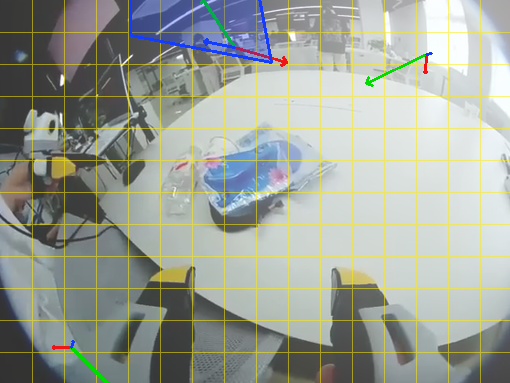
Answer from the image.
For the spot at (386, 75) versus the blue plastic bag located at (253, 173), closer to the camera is the blue plastic bag located at (253, 173).
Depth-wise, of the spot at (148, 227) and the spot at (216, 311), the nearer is the spot at (216, 311).
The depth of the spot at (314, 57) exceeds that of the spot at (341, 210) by 0.630 metres.
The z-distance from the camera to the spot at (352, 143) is 0.338 metres.
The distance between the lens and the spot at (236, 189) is 0.272 metres.
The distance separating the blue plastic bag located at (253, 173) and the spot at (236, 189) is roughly 0.038 metres.
